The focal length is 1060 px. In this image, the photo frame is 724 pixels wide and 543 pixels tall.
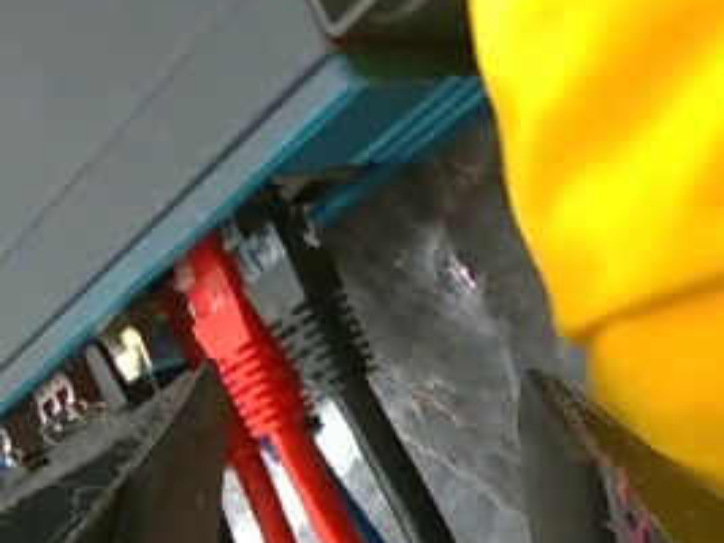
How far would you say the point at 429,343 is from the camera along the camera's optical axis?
20.1 cm

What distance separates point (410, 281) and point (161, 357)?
0.048 m

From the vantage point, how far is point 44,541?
8.8 cm

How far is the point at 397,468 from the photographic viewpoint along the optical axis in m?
0.162

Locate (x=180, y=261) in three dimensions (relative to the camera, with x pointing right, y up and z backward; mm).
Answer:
(-30, 2, -175)

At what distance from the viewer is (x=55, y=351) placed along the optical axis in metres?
0.190

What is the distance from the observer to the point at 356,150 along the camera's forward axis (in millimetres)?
161

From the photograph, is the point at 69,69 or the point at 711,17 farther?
the point at 69,69

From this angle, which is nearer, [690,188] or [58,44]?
[690,188]

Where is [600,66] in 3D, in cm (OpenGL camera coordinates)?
(2.4, 2.0, -10.5)

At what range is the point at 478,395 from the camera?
19.6cm

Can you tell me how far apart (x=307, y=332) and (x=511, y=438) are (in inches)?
1.98

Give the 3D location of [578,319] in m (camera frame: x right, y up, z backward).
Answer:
(0.025, -0.005, -0.121)

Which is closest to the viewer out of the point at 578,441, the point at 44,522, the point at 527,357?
the point at 44,522

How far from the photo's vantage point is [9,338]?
19.9 cm

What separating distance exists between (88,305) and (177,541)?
74mm

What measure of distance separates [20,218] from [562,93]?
0.115 meters

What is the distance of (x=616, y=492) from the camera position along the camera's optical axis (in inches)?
3.88

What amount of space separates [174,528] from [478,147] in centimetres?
9.6

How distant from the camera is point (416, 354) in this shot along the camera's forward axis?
20.5cm

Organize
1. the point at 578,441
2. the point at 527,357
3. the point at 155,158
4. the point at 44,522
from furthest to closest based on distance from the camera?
the point at 527,357
the point at 155,158
the point at 578,441
the point at 44,522

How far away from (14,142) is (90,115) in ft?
0.079

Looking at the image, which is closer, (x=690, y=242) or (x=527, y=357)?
(x=690, y=242)
